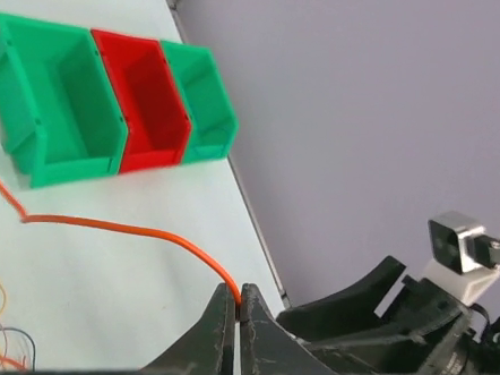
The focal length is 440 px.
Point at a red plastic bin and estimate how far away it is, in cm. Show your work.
Location: (137, 67)
Edges: (133, 36), (158, 165)
Size in the image = √((158 - 133)² + (165 - 36)²) = 131 px
True size ≈ 18.0 cm
Depth = focal length · true size / size in the image = 440 · 18.0 / 131 = 60.5 cm
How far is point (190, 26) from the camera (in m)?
0.90
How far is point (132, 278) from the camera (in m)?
0.59
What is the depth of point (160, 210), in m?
0.67
